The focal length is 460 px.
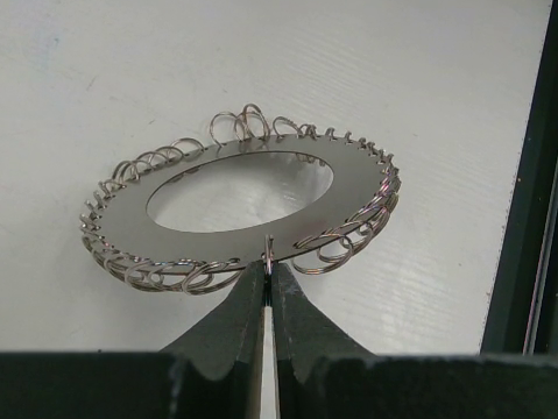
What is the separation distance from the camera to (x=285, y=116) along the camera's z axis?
283mm

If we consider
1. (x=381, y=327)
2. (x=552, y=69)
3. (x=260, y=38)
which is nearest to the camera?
(x=381, y=327)

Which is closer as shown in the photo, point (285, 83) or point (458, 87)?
point (285, 83)

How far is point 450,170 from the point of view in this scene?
29.0 centimetres

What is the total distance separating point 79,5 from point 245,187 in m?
0.16

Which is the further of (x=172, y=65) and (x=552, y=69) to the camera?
(x=552, y=69)

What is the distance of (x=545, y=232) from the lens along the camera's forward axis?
0.960 feet

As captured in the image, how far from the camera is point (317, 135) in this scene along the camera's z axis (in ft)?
0.84

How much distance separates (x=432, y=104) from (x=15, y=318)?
0.28m

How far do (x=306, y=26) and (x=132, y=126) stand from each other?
0.439ft

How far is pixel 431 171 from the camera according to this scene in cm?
28.8

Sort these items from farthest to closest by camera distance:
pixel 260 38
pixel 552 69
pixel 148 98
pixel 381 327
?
pixel 552 69 > pixel 260 38 > pixel 148 98 > pixel 381 327

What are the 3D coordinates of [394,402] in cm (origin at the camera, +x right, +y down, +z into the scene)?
(0.8, 1.3, 3.1)

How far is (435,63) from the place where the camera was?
314mm

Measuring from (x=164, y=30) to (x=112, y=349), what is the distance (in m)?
0.19

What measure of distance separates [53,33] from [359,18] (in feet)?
0.65

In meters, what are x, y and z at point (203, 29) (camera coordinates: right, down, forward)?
(-0.049, -0.115, 0.294)

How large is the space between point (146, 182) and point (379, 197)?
14.2 centimetres

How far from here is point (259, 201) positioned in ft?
0.86

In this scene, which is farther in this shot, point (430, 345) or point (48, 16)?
point (48, 16)

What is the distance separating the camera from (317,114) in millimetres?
287

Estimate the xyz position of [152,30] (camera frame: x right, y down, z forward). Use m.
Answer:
(-0.080, -0.112, 0.288)

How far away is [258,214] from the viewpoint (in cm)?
26.1
